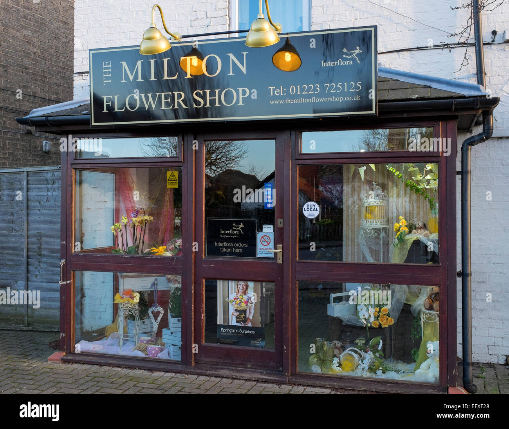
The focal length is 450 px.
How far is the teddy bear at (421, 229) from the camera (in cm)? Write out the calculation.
Edge pixels: (412, 229), (429, 234)
Actual size ~ 18.0 cm
Apparent size = sqrt((429 - 412)**2 + (234 - 229)**2) = 18 px
Distance = focal length * actual size / apparent size = 450 * 18.0 / 18 = 450.0 cm
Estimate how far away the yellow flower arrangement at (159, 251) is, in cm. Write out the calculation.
Edge pixels: (149, 251), (166, 249)
Actual size ~ 19.5 cm
Apparent size = sqrt((166 - 149)**2 + (251 - 249)**2) = 17 px
Distance = focal length * actual size / apparent size = 450 * 19.5 / 17 = 516.2 cm
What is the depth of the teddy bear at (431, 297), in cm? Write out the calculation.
Edge pixels: (432, 286), (431, 310)
Actual size ~ 23.3 cm
Apparent size = sqrt((432 - 431)**2 + (310 - 286)**2) = 24 px
Distance = focal length * actual size / apparent size = 450 * 23.3 / 24 = 436.9 cm
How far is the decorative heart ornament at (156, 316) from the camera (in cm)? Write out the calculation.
Edge pixels: (162, 307), (153, 331)
Actual size ~ 29.8 cm
Apparent size = sqrt((162 - 153)**2 + (331 - 307)**2) = 26 px
Distance = focal length * actual size / apparent size = 450 * 29.8 / 26 = 515.8 cm
